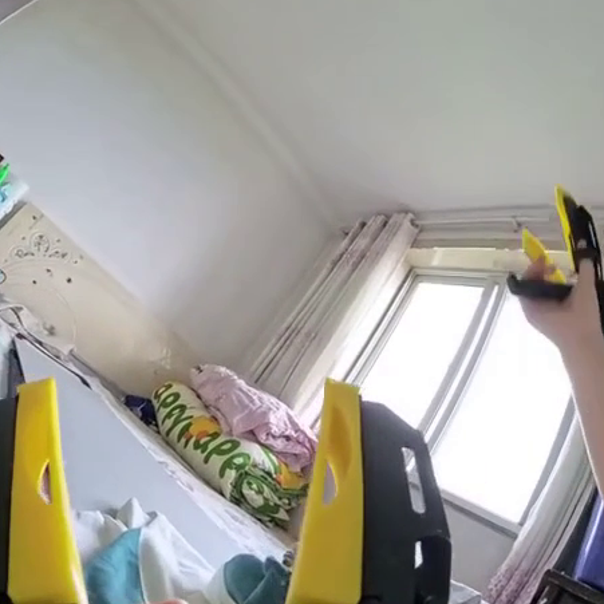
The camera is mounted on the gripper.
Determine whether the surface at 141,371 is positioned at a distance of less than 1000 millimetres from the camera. no
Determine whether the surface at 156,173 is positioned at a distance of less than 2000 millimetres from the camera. no
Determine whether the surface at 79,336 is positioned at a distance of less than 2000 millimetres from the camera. no
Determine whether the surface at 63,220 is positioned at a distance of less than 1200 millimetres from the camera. no
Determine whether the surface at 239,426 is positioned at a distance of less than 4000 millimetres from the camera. yes
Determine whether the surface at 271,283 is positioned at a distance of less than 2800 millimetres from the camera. no
